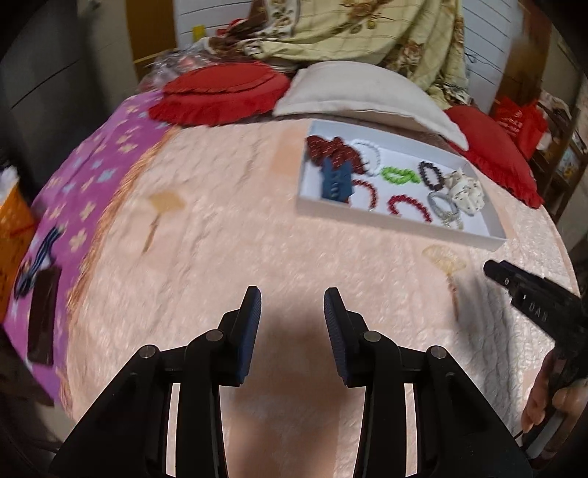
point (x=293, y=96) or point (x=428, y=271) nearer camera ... point (x=428, y=271)
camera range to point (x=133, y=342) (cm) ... 17
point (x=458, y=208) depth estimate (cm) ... 30
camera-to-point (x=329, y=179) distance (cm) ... 25
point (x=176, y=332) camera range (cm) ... 19
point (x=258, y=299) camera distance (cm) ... 11
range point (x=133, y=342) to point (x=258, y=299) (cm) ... 17
